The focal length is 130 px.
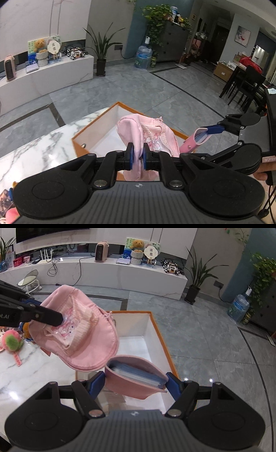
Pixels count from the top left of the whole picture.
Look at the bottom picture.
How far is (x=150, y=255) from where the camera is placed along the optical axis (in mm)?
1289

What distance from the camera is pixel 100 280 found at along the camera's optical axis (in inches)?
54.72

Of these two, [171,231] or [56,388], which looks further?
[171,231]

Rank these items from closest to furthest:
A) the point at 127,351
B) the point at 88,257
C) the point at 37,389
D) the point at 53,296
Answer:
the point at 53,296 → the point at 37,389 → the point at 127,351 → the point at 88,257

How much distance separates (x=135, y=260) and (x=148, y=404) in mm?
1440

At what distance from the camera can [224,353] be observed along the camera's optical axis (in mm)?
1120

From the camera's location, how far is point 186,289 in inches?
64.42

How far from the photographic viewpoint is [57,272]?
1245mm

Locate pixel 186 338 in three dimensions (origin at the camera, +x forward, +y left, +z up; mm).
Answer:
(1142, -429, 16)

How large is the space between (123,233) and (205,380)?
169.3 centimetres

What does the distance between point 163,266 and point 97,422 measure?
1.717 meters

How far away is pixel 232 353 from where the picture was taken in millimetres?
1148

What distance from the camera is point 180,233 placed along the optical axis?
112.6cm

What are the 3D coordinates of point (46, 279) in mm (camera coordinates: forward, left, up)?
(1290, 1165, 790)

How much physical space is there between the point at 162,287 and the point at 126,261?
52.6 centimetres

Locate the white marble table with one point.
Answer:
(21, 374)

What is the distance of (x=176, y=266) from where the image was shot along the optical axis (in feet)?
4.432

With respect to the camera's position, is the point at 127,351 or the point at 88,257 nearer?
the point at 127,351
